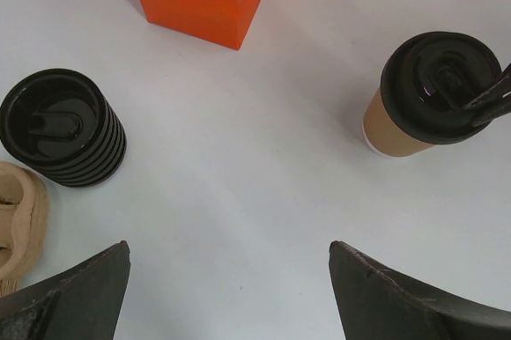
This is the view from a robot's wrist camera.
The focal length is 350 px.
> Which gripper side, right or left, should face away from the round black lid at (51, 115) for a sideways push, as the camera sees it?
right
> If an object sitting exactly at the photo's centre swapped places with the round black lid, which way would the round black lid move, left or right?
right
